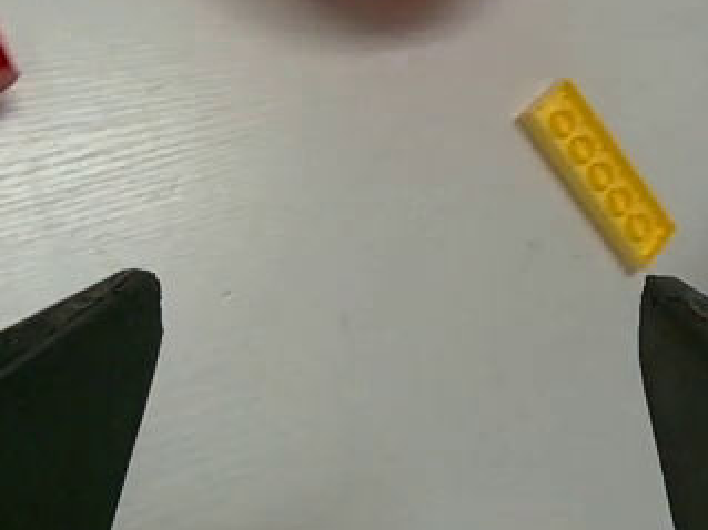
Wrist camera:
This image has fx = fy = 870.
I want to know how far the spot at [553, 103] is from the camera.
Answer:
409 mm.
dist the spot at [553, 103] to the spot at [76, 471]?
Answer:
333 mm.
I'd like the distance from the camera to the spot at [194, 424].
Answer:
328 mm.
